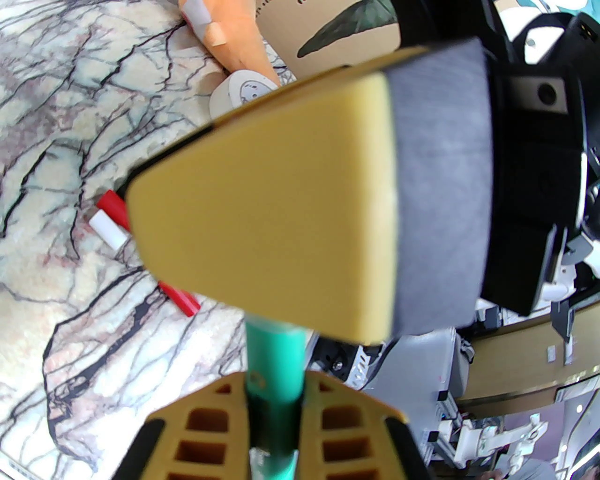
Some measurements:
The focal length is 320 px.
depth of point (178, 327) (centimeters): 24.0
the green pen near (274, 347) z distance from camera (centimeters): 6.7
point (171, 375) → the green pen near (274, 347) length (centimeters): 19.6
